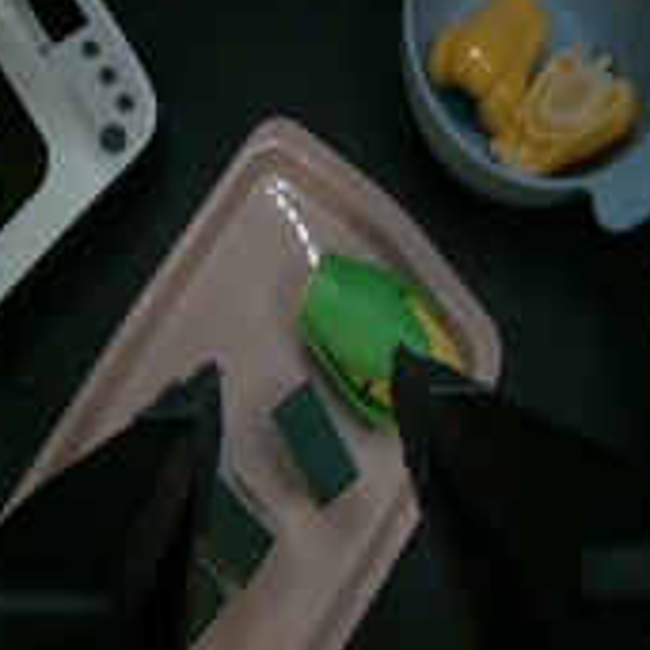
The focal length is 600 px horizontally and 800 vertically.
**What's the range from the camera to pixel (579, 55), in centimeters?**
29.1 cm

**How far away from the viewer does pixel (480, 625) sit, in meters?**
0.112 m

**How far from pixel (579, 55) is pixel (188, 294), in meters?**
0.208 m

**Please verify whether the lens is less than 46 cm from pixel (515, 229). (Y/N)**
Y

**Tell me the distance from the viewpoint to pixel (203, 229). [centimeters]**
29.1 cm

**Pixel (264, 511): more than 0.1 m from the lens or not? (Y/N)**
Y

